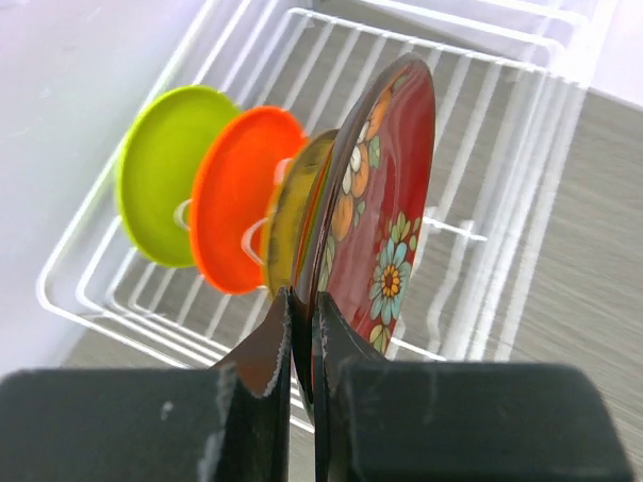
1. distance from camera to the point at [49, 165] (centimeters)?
31.0cm
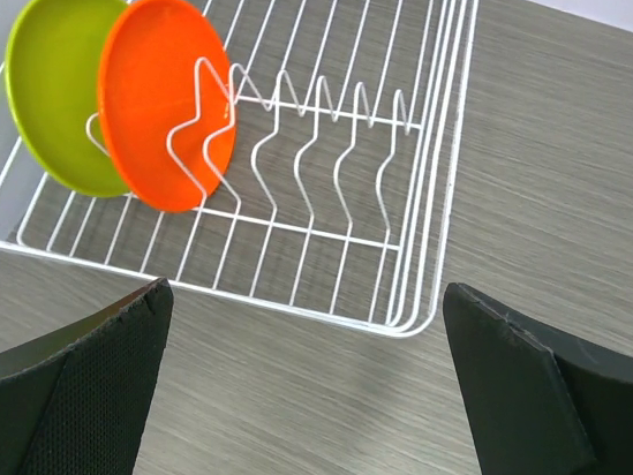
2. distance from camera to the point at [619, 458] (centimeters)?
6.6cm
